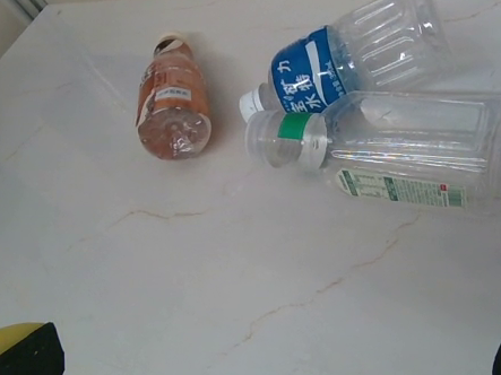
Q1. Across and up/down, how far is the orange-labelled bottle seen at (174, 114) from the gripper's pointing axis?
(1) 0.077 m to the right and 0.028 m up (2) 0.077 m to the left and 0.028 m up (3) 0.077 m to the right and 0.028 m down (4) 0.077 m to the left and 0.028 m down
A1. 4

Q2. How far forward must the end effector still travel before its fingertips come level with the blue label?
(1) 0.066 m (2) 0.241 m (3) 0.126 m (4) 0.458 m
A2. 2

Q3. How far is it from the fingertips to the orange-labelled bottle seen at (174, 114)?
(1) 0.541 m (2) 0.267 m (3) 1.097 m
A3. 2

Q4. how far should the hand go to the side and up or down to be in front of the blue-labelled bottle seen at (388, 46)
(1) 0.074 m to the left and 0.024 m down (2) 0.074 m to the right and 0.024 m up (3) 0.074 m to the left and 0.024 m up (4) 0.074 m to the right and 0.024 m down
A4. 2

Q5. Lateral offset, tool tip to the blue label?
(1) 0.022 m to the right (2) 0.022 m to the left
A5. 1

